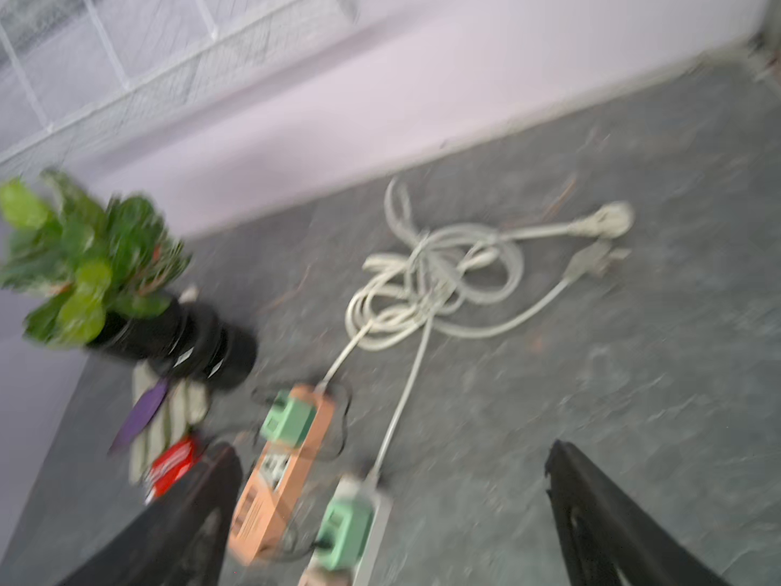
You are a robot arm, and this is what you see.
Q: Give the distance from the end effector fingertips to the green adapter at pixel <292, 413>. Give it in cm.
A: Approx. 31.2 cm.
Q: Give the distance from the end effector fingertips to the black vase at pixel <191, 346>. Give it in cm.
A: Approx. 42.7 cm.
